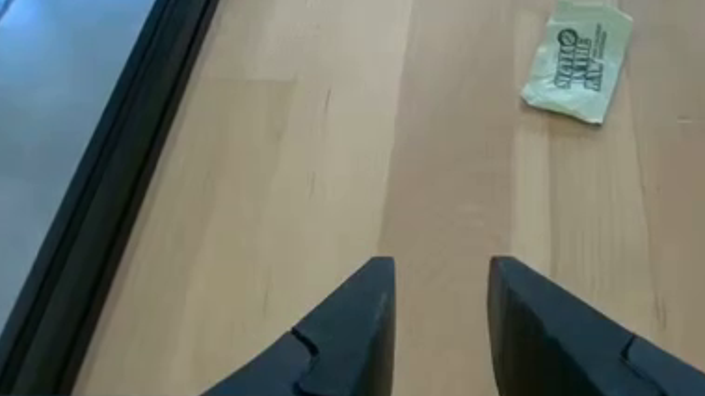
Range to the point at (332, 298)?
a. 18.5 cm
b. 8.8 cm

b

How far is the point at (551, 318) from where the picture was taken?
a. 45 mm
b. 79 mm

b

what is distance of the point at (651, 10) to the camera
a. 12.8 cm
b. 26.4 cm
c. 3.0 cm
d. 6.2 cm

b

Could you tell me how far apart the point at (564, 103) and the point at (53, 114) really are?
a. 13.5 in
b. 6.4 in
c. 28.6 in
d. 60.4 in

d

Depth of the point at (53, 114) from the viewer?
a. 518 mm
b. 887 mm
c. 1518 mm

c

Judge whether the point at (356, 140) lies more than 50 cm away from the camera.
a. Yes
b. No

b

